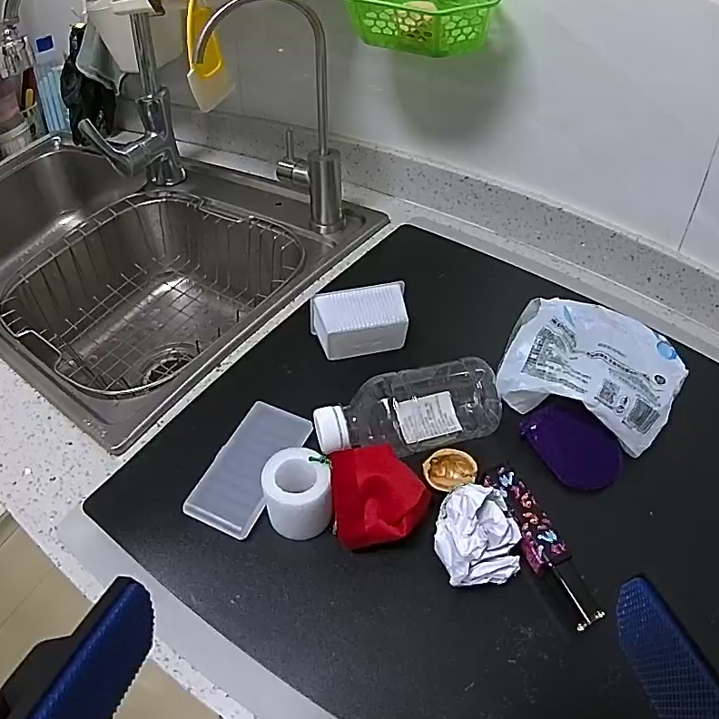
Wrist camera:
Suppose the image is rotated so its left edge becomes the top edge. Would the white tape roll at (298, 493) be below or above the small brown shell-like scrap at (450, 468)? above
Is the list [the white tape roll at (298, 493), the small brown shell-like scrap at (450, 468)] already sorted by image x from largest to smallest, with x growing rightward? no
